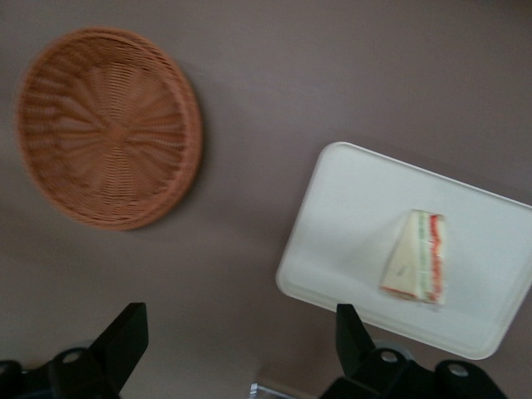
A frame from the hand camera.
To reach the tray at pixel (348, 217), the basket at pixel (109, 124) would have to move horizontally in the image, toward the right.
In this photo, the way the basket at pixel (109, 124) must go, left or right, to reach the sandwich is right.
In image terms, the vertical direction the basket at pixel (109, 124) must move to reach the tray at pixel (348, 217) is down.
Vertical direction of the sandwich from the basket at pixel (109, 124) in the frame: down
